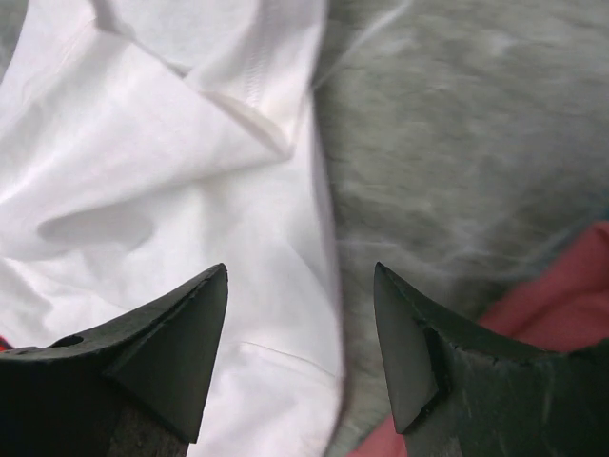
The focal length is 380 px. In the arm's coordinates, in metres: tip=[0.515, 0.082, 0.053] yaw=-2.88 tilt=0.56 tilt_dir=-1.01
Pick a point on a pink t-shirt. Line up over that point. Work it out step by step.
Pink t-shirt: pixel (557, 311)
Where the gripper would land: (315, 240)
Offset right in the image ~ 0.096 m
Offset up in the image ~ -0.008 m
Image right, in the arm's axes = (cos(yaw), sin(yaw)) = (cos(-2.88), sin(-2.88)) = (-0.966, -0.259)
Image up, in the arm's axes = (-sin(yaw), cos(yaw)) = (0.259, -0.966)
Move = offset right * image right + offset up * image up = 0.096 * (-0.966, -0.259) + (-0.008) * (0.259, -0.966) = (-0.095, -0.017) m
Goal = tip + move = (0.515, 0.082) + (-0.095, -0.017) = (0.420, 0.065) m
Length of the move = sqrt((-0.095)**2 + (-0.017)**2) = 0.097 m
Lined up before the move (within 0.02 m)? 0.097 >= 0.02, so no
